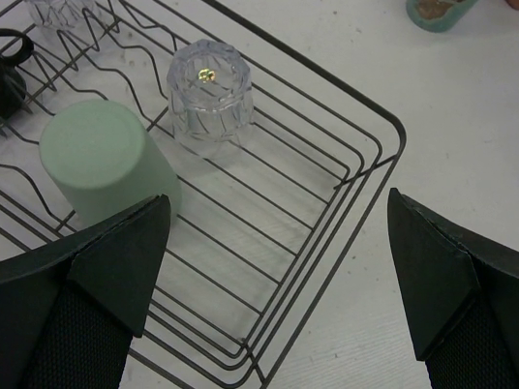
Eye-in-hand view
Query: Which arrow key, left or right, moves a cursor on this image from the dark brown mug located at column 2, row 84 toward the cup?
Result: Right.
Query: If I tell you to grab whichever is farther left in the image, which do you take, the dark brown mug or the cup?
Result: The dark brown mug.
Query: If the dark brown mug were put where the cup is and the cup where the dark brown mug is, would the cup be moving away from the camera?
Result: Yes.
